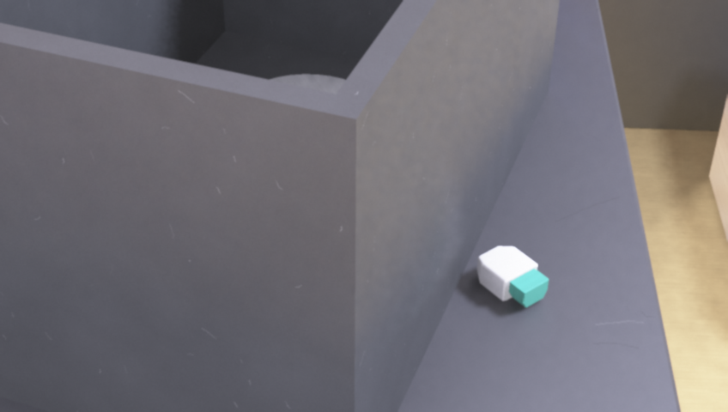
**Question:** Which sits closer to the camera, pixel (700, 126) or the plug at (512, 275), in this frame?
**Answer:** The plug at (512, 275).

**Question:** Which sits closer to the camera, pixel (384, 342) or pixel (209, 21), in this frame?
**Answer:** Pixel (384, 342).

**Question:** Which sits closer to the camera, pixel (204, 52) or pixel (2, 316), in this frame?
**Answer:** Pixel (2, 316).

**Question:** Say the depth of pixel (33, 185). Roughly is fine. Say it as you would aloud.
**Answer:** Forty-one centimetres.

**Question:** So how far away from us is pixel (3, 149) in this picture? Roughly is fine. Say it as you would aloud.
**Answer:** Forty centimetres.

